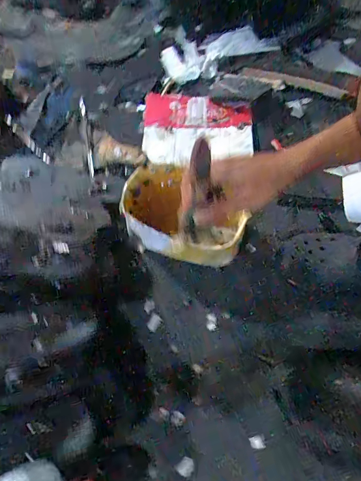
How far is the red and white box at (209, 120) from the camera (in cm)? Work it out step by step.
Edge pixels: (143, 127), (252, 132)
True size ≈ 23.0 cm
Size in pixels = √((252 − 143)² + (132 − 127)²) = 109 px
Focal length ≈ 360 px
Depth = focal length × true size / size in pixels = 360 × 23.0 / 109 = 76.0 cm
